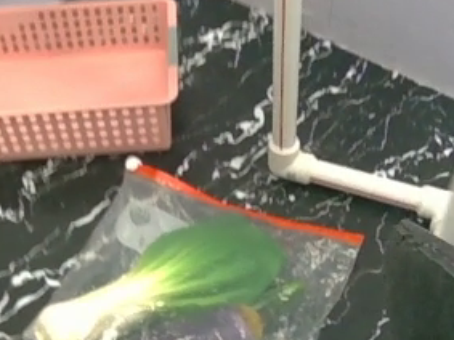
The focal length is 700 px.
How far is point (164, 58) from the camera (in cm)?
93.6
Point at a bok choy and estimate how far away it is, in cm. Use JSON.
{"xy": [212, 263], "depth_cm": 64.2}
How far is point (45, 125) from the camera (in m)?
0.783
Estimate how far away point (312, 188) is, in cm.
77.4
